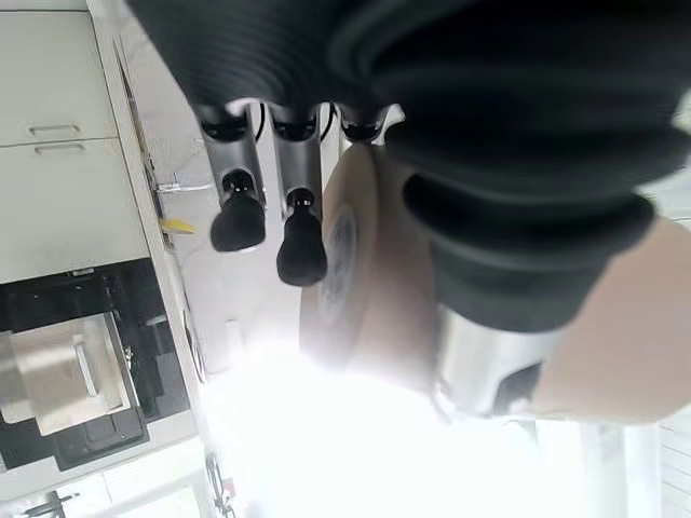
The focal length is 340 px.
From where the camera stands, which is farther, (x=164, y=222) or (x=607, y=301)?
(x=164, y=222)

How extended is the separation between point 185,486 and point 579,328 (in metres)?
1.535

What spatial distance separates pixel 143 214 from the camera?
43.55 inches

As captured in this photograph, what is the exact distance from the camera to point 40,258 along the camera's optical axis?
1033 millimetres

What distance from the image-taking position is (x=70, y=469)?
105.8cm

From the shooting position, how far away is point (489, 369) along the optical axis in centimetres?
7.6

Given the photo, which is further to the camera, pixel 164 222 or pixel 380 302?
pixel 164 222

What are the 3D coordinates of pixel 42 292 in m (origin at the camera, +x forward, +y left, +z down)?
(1.035, 0.959, 0.053)

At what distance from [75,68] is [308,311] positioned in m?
1.424

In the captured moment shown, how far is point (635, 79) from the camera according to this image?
0.042 m

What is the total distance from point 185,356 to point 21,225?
0.626 meters

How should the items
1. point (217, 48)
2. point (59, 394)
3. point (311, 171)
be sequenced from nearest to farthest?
1. point (217, 48)
2. point (311, 171)
3. point (59, 394)

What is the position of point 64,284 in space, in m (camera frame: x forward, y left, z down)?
(1.056, 0.909, 0.026)

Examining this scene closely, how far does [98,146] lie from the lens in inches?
42.75

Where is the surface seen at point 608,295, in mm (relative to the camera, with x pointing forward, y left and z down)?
(103, -78, 6)

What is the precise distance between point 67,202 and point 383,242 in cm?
134.3

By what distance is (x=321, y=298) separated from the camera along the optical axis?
0.128 meters

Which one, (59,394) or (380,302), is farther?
(59,394)

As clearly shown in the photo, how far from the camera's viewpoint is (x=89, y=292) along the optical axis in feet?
3.557

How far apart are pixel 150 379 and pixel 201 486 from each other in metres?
0.462

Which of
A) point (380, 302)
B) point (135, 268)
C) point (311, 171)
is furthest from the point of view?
point (135, 268)

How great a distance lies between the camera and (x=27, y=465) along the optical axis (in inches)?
40.49

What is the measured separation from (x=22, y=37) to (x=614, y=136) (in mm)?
1584
